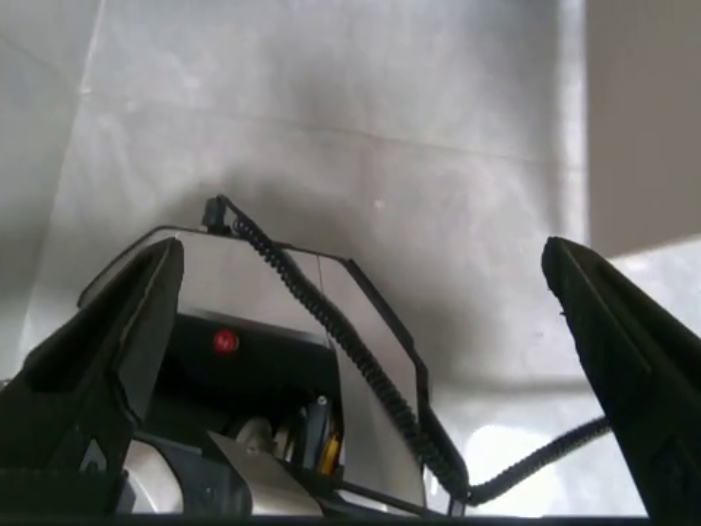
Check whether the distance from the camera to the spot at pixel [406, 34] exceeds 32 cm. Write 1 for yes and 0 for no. 1
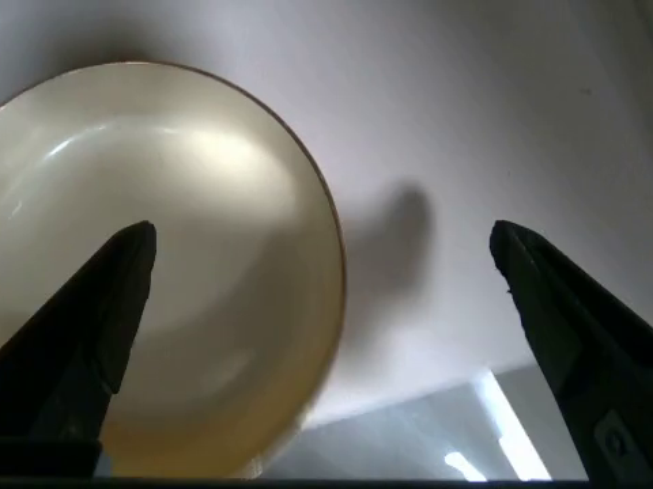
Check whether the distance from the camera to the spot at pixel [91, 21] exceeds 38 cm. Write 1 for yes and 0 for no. 0
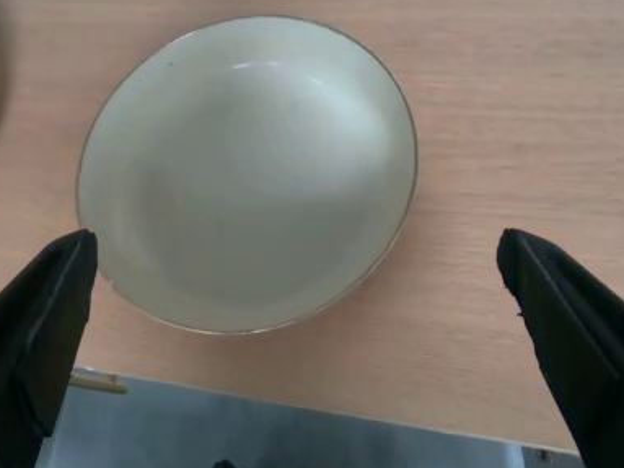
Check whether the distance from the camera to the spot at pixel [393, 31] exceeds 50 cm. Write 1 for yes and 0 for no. 0
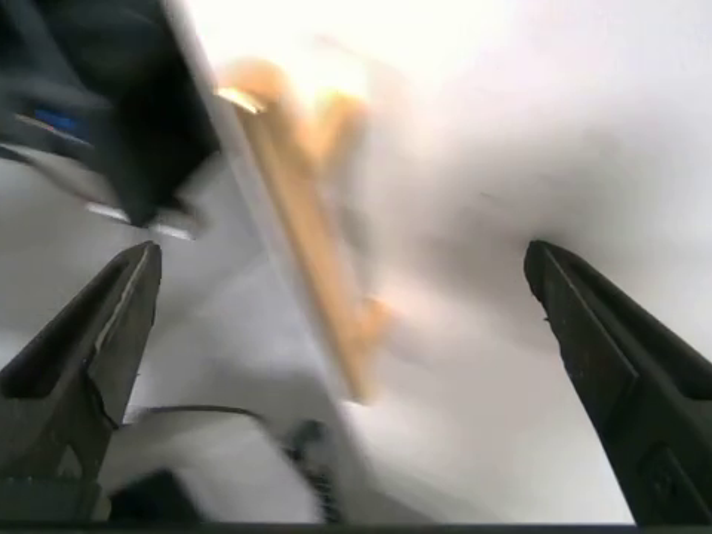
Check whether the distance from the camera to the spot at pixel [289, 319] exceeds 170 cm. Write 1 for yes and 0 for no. 0
